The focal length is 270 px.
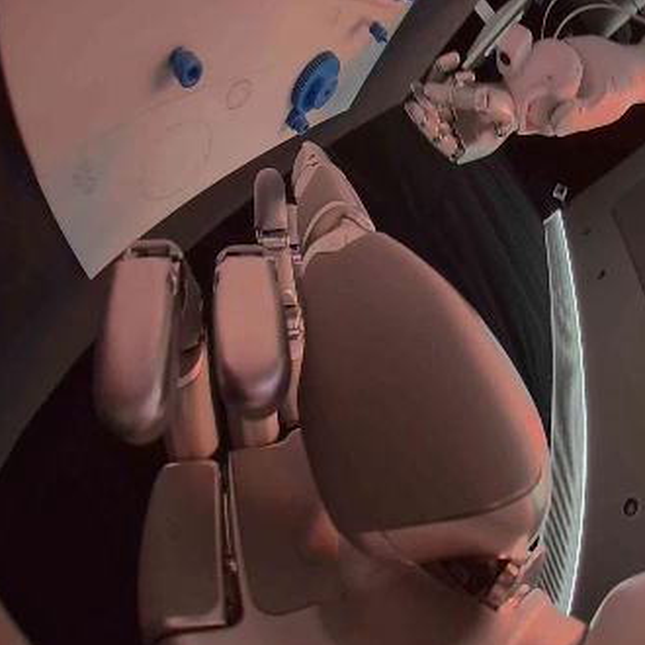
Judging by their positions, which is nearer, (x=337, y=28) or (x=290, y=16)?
(x=290, y=16)

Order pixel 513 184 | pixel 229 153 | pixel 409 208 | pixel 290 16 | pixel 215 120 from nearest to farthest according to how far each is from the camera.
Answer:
pixel 290 16, pixel 215 120, pixel 229 153, pixel 409 208, pixel 513 184

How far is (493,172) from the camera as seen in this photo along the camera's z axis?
174.9cm

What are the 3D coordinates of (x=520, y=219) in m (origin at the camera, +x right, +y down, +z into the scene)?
(1.819, -0.701, 1.886)

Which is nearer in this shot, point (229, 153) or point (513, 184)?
point (229, 153)

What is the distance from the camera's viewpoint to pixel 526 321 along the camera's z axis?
1.438 m

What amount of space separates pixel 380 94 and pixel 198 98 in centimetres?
45.3

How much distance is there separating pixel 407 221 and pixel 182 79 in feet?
3.140

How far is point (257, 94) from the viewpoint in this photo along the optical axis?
0.181 meters

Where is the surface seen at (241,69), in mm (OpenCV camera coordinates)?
(-63, -137, 144)

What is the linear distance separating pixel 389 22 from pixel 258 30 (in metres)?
0.212

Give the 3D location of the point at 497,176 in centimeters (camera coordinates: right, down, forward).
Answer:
(152.2, -98.3, 180.3)

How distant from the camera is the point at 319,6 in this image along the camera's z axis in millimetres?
140

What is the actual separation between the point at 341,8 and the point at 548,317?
2521 mm

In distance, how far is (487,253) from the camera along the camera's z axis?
1289 mm

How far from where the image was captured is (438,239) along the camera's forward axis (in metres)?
1.030

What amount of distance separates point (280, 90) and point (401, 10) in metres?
0.189

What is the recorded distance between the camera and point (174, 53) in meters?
0.092

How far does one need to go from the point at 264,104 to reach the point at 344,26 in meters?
0.099

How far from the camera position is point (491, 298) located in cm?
120.5

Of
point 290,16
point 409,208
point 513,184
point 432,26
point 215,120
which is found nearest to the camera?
point 290,16

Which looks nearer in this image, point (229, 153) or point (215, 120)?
point (215, 120)

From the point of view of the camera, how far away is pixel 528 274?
5.435 ft
